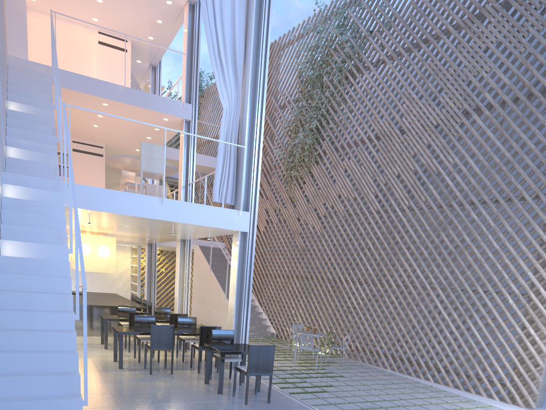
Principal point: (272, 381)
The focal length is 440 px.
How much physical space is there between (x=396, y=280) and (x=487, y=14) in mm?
2295

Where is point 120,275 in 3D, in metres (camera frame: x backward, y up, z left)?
(-8.68, 2.10, 3.01)

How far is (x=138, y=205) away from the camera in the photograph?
3363 mm

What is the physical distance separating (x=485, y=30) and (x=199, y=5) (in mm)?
3110

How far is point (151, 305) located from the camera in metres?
5.74

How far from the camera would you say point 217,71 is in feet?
11.5

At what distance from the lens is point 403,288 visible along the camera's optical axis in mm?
4576

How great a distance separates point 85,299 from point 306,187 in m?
4.51

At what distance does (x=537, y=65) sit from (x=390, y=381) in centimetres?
357

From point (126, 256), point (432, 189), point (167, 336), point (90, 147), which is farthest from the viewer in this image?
point (126, 256)

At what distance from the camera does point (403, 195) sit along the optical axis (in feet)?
14.8

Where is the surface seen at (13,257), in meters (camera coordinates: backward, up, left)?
(-2.51, 0.71, 1.49)

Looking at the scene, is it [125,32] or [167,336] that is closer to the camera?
[167,336]

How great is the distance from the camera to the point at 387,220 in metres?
4.70

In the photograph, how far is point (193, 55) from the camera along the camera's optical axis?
4.95 meters

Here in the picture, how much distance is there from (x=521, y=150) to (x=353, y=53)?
261 centimetres

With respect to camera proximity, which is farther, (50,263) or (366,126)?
(366,126)

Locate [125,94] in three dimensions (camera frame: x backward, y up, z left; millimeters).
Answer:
(-4734, 3092, 1597)

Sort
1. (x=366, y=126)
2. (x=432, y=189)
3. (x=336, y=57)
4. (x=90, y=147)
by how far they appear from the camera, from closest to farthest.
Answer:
(x=432, y=189)
(x=366, y=126)
(x=336, y=57)
(x=90, y=147)

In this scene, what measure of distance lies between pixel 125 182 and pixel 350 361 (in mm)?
2993

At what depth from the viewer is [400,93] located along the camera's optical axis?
4465 mm

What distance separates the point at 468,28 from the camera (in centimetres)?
384

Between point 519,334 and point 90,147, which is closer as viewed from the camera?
point 519,334
